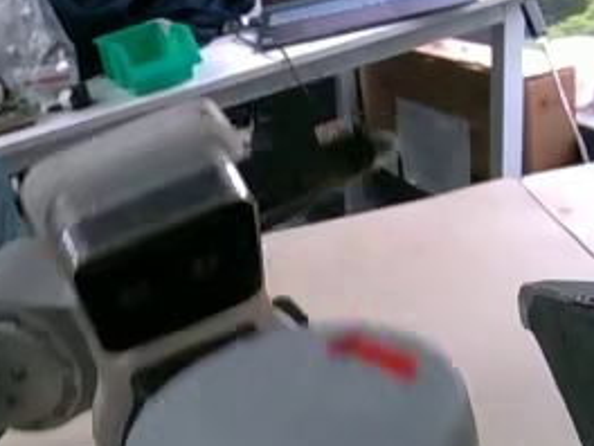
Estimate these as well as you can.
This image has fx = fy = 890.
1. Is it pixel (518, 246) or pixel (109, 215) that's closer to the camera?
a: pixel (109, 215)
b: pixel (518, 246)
a
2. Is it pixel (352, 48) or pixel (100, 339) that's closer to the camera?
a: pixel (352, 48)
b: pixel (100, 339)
b
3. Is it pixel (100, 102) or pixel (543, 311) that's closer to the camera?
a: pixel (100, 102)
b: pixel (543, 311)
b
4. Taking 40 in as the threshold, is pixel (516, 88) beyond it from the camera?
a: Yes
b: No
a
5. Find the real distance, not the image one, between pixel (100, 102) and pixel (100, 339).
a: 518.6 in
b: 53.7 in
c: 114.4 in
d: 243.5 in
b
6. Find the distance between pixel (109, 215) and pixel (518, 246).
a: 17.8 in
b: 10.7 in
a
